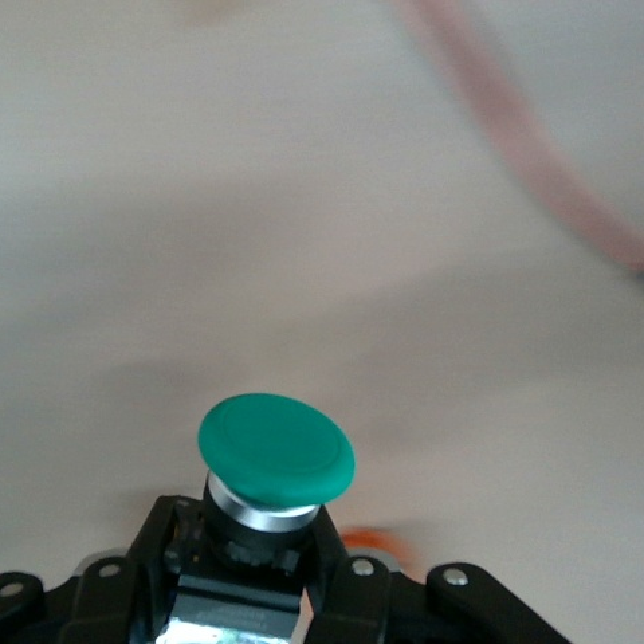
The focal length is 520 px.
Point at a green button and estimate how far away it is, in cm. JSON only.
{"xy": [278, 452], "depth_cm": 12.5}
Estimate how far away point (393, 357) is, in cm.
22.2
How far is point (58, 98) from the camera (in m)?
0.180
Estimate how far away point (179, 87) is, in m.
0.181
